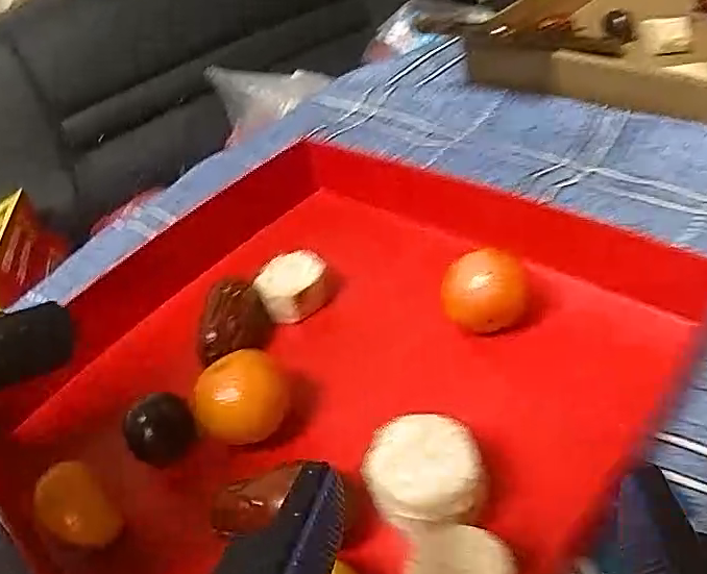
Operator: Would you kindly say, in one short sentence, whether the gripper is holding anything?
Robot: The gripper's jaws are wide apart and do not appear to be holding anything.
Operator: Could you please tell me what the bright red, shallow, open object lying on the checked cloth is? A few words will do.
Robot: A tray or shallow box
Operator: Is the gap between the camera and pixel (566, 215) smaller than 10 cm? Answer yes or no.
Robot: no
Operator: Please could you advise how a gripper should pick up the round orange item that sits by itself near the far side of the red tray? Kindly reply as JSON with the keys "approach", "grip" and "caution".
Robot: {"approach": "from above, with the jaws open on either side", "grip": "gentle, around its middle", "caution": "it is round and may roll, so centre the jaws before closing"}
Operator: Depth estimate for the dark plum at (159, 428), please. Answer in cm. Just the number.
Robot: 22.6
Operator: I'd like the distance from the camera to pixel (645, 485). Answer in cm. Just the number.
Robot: 9.5
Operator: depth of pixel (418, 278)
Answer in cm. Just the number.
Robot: 28.4
